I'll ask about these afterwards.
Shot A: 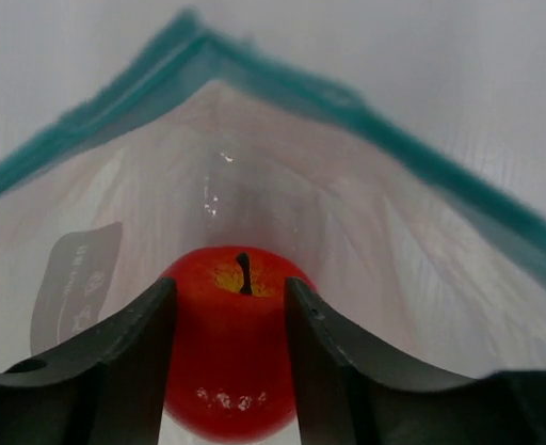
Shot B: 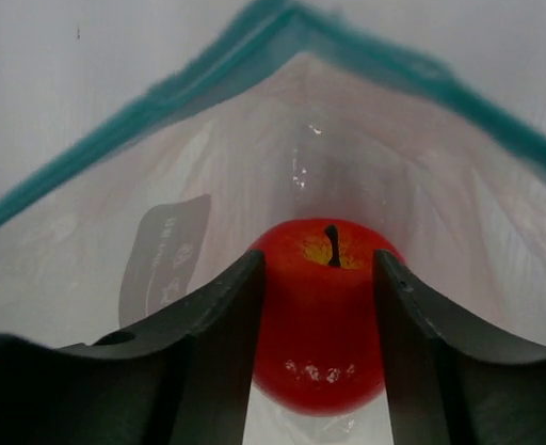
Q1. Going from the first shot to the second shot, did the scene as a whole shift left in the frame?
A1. no

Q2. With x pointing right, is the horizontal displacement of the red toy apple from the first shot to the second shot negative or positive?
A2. positive

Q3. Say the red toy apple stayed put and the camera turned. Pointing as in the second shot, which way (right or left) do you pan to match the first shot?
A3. right

